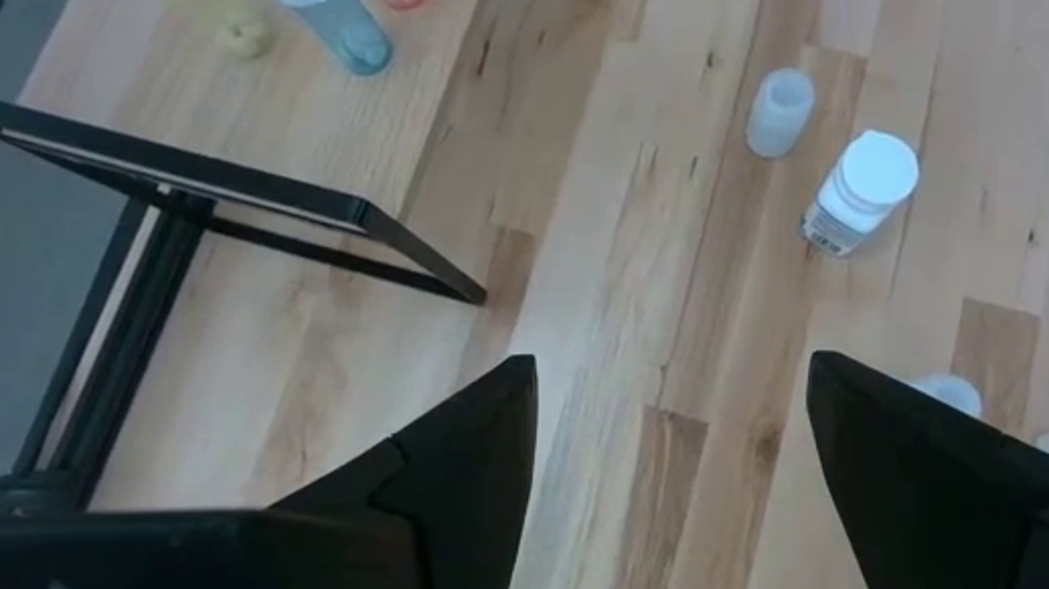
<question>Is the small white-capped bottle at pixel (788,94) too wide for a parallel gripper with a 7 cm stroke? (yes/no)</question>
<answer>No</answer>
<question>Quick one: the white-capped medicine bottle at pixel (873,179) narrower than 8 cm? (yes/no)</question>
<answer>Yes</answer>
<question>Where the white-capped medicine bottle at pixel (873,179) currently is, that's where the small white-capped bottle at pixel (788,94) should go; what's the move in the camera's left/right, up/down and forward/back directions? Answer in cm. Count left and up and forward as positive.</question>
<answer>[-3.3, -5.4, -3.9]</answer>
